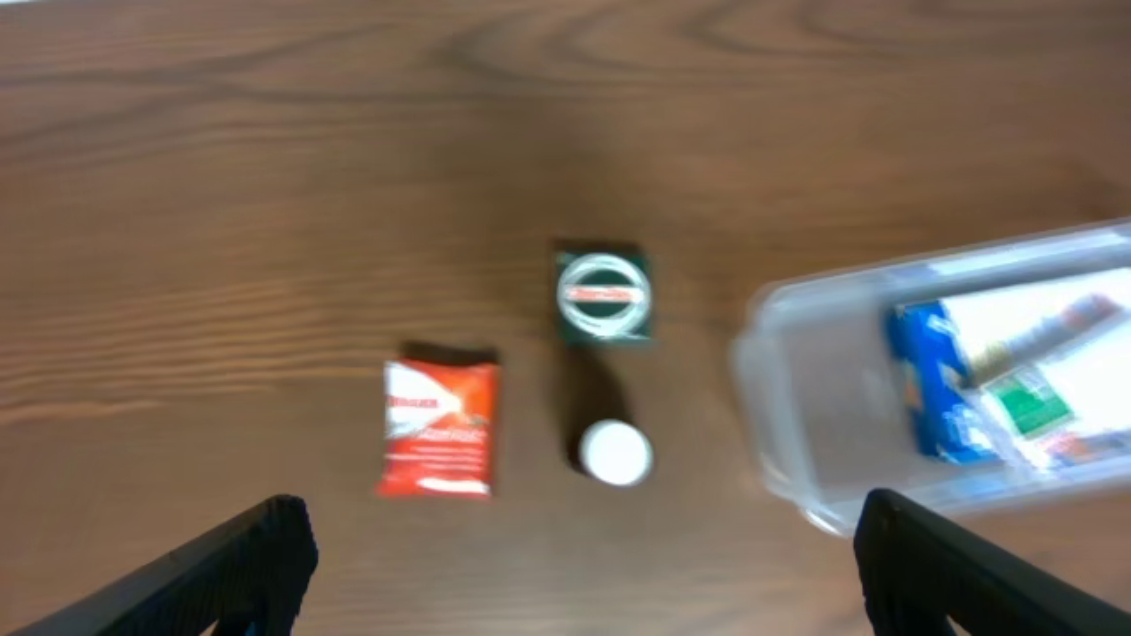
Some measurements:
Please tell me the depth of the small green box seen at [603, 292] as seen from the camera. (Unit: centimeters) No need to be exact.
That's 39 cm.
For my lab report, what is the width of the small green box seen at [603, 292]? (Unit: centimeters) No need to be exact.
Just about 6 cm.
